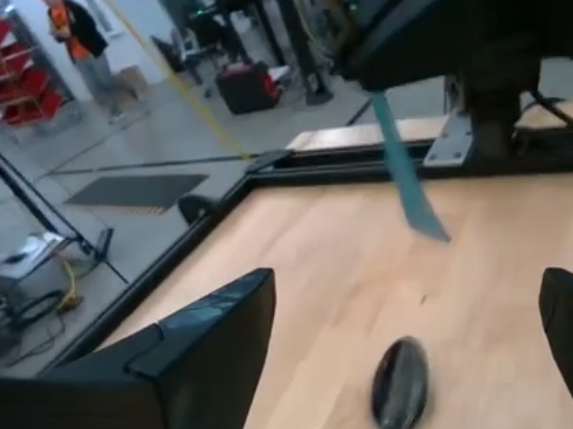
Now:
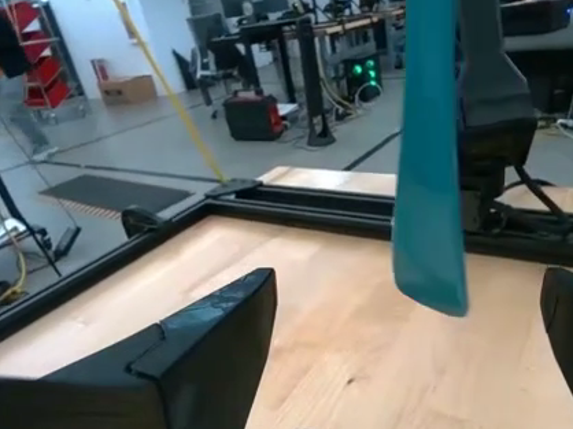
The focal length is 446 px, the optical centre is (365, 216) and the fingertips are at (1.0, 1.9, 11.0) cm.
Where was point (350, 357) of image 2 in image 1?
[417, 282]
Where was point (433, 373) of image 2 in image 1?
[492, 279]
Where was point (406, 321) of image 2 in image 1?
[457, 246]
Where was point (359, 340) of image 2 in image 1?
[421, 268]
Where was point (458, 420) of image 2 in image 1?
[523, 307]
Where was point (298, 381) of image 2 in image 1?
[380, 307]
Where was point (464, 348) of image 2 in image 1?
[513, 256]
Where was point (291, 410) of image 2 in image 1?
[382, 328]
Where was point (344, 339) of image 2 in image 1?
[408, 269]
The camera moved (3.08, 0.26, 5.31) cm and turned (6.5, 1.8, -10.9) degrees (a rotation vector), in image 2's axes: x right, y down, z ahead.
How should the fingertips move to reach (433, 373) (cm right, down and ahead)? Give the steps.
Match in image 1: (492, 279)
Lens distortion: small
Corrected for the turn = (492, 279) rotated by (-6.5, -1.8, 10.9) degrees = (461, 353)
Parallax in x = 461 − 433 = 28 px
Pixels from centre = 461 − 365 = 96 px
Depth = (focal length × move right − pixels from centre × move ahead) / parallax = (446 × 3.08 − 96 × 5.31) / 28 = (1373.68 − 509.76) / 28 = 863.92 / 28 = 30.9 cm
Right of the camera ≈ 4.8 cm
Down from the camera ≈ 11.0 cm
Offset = (right, down, depth) − fingertips = (4.8, 11.0, 30.9) − (1.0, 1.9, 11.0) = (3.8, 9.1, 19.9) cm
Between the fingers? no
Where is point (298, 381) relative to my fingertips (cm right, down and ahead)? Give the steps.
Match in image 1: (380, 307)
Lens distortion: small
Corrected for the turn = (380, 307) rotated by (-6.5, -1.8, 10.9) degrees = (343, 361)
Parallax in x = 343 − 298 = 45 px
Pixels from centre = 343 − 365 = -22 px
Depth = (focal length × move right − pixels from centre × move ahead) / parallax = (446 × 3.08 − (-22) × 5.31) / 45 = (1373.68 − (-116.82)) / 45 = 1490.5 / 45 = 33.1 cm
Right of the camera ≈ -5.0 cm
Down from the camera ≈ 12.4 cm
Offset = (right, down, depth) − fingertips = (-5.0, 12.4, 33.1) − (1.0, 1.9, 11.0) = (-6.0, 10.5, 22.1) cm
Between the fingers? no
